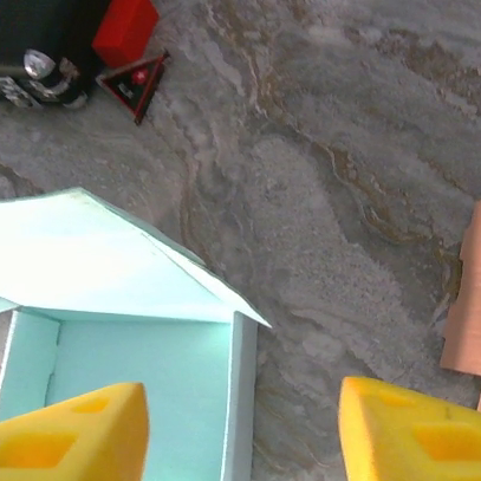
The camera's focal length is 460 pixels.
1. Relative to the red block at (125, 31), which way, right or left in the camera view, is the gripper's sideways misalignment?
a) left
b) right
b
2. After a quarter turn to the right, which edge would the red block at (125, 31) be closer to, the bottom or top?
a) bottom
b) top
b
